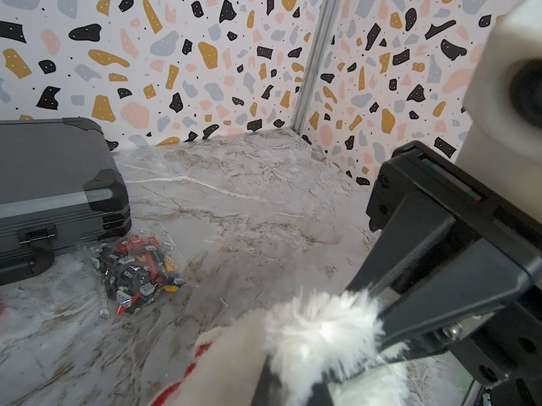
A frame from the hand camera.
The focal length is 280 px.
camera depth of the surface at [74, 269] = 15.9 inches
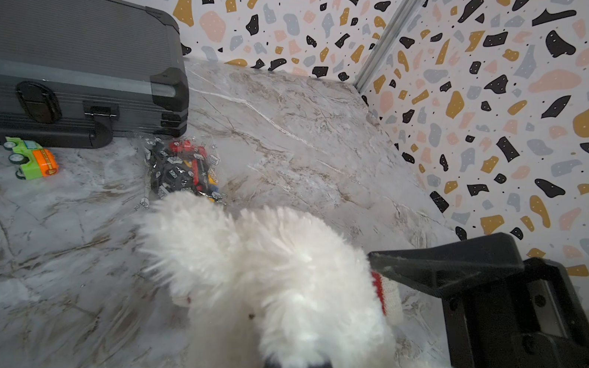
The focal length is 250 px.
camera depth of the surface at [98, 336] = 9.9 inches
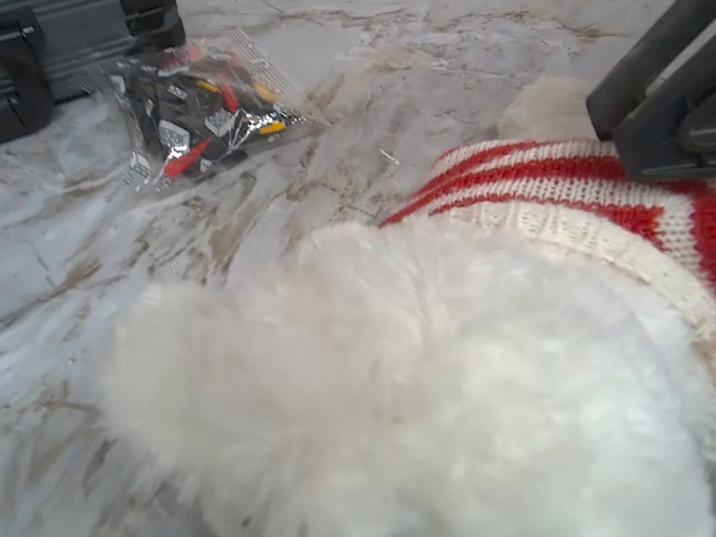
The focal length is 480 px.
camera depth of the surface at [521, 68] = 14.1 inches
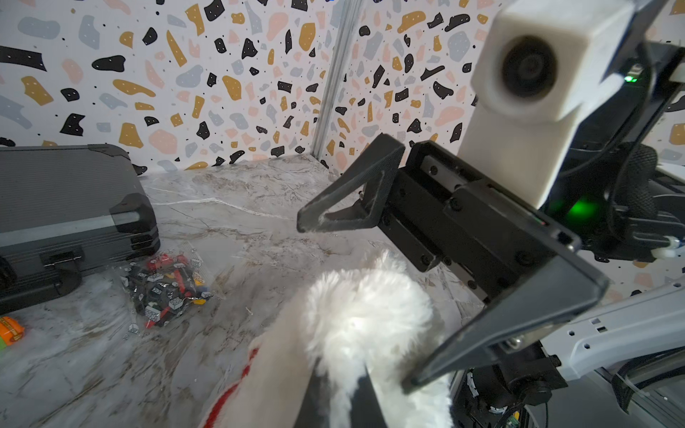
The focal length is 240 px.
camera depth of the surface at [452, 73] = 24.6 inches
